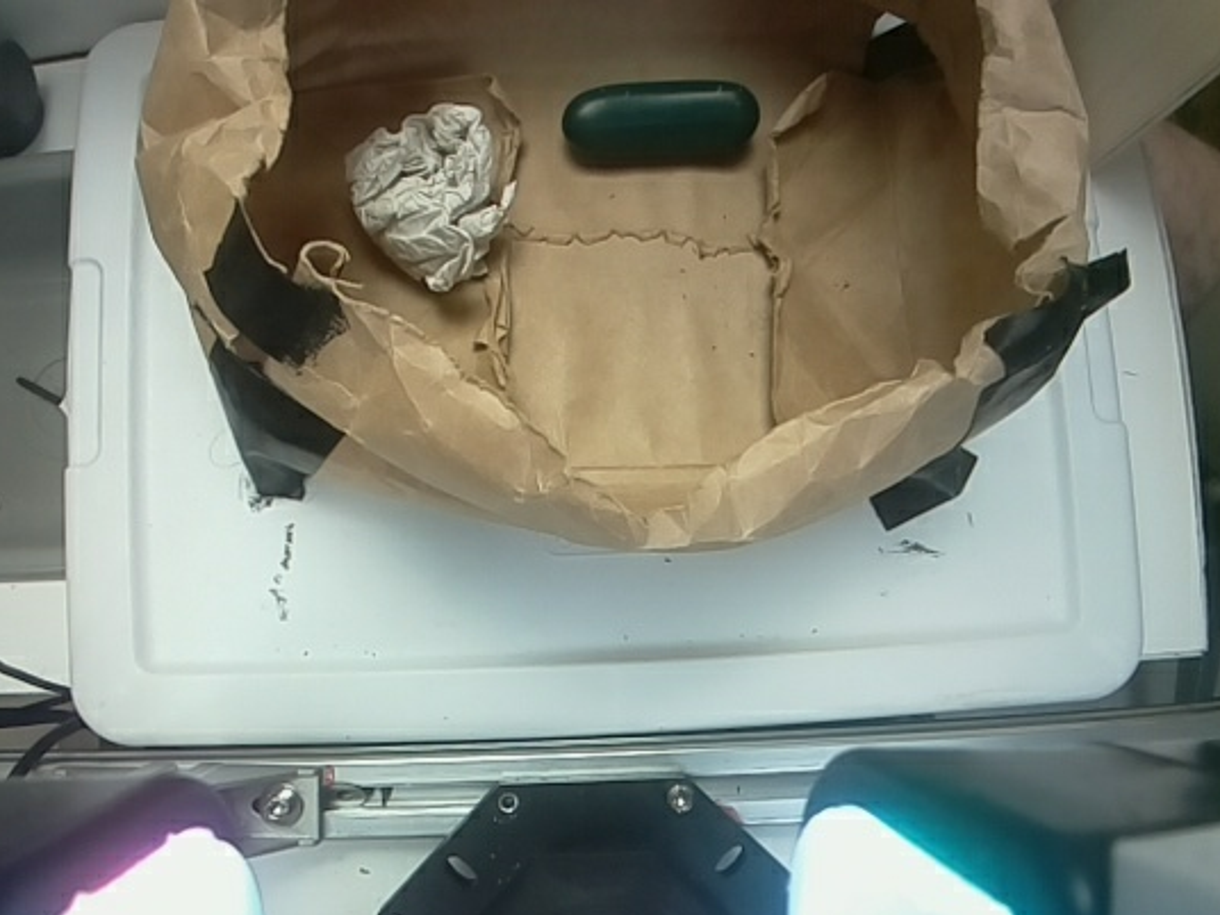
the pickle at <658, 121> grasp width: 1 inch
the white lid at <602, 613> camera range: 11 inches
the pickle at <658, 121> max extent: 3 inches
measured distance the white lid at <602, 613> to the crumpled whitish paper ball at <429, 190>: 6 inches
